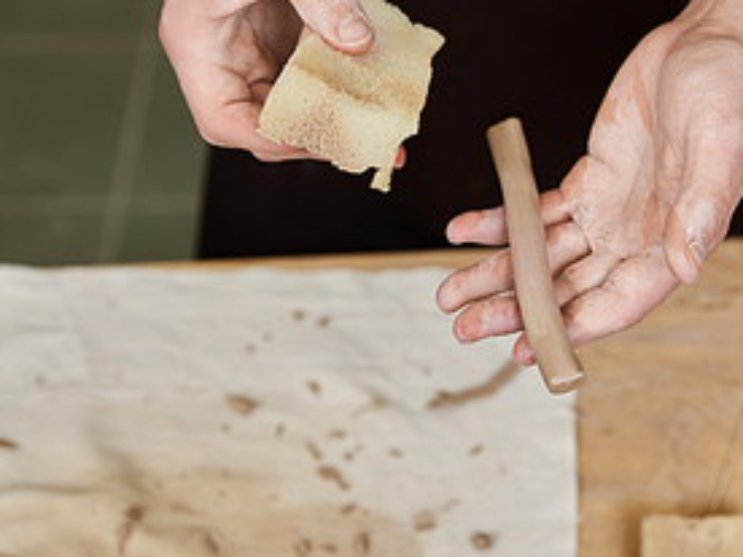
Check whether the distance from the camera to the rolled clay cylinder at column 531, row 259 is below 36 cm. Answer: no
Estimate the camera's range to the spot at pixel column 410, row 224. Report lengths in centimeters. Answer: 109.7 cm
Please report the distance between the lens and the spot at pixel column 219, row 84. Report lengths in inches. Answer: 31.7 in
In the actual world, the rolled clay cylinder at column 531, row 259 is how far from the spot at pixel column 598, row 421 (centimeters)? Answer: 12.7 cm
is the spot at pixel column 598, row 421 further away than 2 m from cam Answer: no
